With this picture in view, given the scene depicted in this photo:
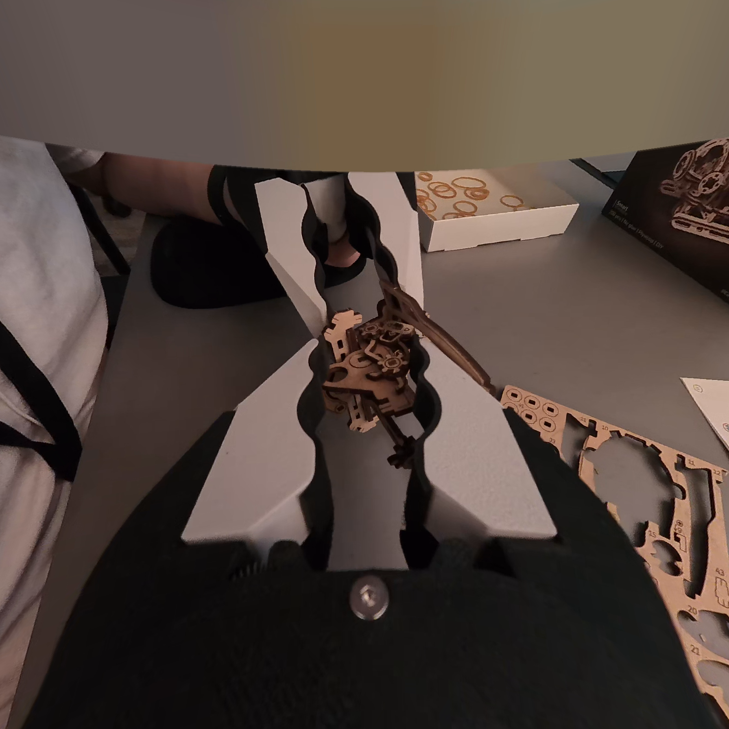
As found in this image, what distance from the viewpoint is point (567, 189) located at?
17.06 inches

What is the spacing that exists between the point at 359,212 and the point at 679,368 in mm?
270

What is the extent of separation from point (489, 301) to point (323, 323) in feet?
0.625

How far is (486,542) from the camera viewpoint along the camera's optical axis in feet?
0.202

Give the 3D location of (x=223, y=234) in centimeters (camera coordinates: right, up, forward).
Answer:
(-12.9, 11.8, 30.6)

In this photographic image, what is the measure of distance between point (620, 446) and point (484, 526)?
202 millimetres

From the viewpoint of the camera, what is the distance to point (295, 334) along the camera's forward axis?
0.837 ft

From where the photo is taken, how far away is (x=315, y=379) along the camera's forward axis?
0.107 m

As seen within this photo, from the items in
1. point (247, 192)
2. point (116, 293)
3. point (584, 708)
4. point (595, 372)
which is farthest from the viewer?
point (116, 293)

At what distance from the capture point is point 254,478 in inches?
2.92

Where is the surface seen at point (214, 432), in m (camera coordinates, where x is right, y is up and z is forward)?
(-0.039, -0.018, 0.087)

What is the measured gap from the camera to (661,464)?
0.193 m

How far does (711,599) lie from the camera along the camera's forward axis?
0.151 meters

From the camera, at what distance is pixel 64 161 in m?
0.285

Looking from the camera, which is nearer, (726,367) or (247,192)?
(247,192)

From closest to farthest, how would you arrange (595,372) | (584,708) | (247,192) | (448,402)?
(584,708), (448,402), (247,192), (595,372)

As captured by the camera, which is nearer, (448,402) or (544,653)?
(544,653)

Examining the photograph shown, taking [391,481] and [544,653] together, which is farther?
[391,481]

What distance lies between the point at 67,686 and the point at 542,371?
0.264 m

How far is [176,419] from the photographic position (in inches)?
8.19

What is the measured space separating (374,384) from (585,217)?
1.340 feet

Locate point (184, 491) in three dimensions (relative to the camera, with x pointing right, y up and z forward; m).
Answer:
(-0.039, -0.028, 0.072)

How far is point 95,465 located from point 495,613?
0.730 ft
